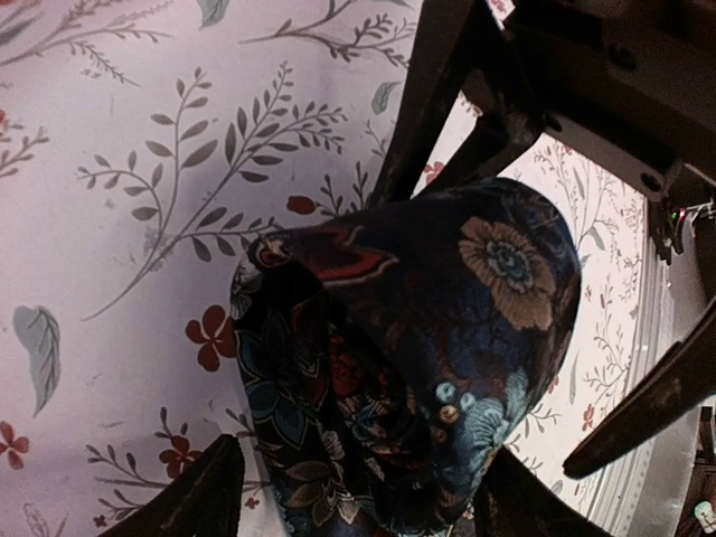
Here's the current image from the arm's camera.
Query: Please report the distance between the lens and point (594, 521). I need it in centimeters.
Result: approximately 20.3 centimeters
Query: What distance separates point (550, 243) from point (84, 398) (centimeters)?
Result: approximately 12.0 centimeters
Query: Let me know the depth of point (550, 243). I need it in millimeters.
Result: approximately 78 millimeters
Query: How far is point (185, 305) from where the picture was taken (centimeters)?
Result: approximately 9.6 centimeters
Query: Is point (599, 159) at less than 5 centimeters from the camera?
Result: nope
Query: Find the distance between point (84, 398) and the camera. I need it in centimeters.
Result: approximately 7.7 centimeters
